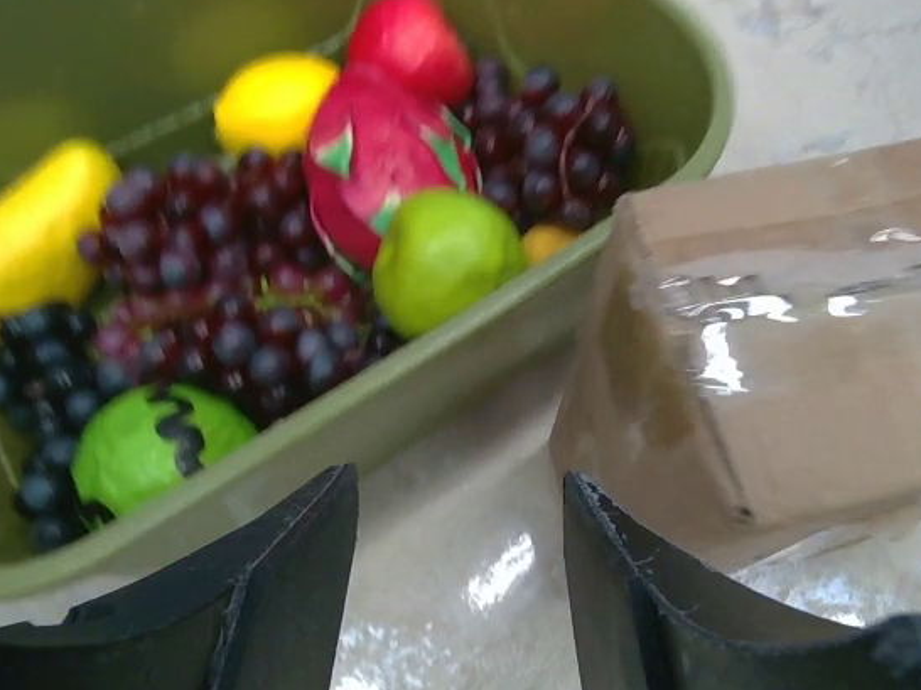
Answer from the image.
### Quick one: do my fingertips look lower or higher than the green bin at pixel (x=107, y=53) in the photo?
lower

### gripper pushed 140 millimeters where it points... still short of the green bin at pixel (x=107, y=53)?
yes

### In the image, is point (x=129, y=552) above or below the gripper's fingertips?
below

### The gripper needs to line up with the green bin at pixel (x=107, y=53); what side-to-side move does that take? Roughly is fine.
left by 199 millimeters

